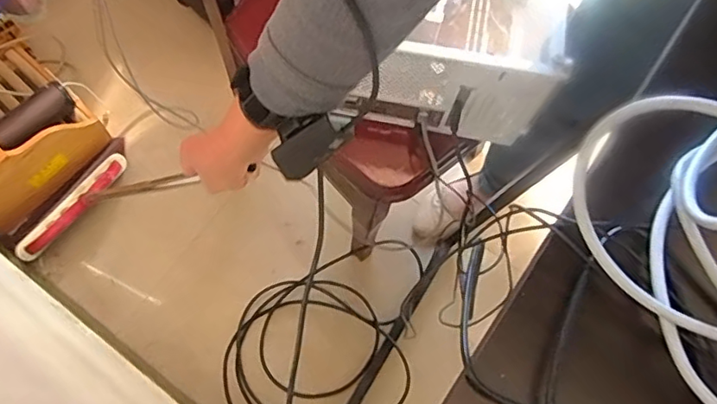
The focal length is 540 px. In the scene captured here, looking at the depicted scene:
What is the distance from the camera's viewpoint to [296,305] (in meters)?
1.06

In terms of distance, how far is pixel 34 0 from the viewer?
4.116 feet

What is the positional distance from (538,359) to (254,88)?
10.94 inches

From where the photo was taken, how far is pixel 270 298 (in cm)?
106.0

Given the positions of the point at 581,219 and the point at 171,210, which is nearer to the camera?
the point at 581,219

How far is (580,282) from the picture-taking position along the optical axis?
375 mm

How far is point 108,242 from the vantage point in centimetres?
108.0

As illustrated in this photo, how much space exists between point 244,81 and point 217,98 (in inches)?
34.00

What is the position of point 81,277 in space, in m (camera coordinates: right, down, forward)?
(-0.569, 0.155, 1.055)

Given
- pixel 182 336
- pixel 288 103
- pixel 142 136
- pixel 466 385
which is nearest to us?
pixel 466 385

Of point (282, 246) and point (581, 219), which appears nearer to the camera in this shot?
point (581, 219)

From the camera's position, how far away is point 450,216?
1.10 metres

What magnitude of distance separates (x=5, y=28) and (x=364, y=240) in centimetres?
92.5

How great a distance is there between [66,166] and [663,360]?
106.7 cm

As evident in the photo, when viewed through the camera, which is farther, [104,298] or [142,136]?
[142,136]

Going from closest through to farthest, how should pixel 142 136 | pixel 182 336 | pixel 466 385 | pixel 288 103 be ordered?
pixel 466 385 < pixel 288 103 < pixel 182 336 < pixel 142 136

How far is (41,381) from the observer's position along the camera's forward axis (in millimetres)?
513

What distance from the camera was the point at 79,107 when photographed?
1.05m

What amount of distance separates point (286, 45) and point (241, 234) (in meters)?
0.77

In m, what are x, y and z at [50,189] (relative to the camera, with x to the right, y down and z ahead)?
(-0.644, -0.025, 1.065)

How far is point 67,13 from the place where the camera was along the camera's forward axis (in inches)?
48.07

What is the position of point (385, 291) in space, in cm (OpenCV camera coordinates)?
(5.0, 17.4, 107.6)

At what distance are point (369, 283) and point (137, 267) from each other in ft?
1.54
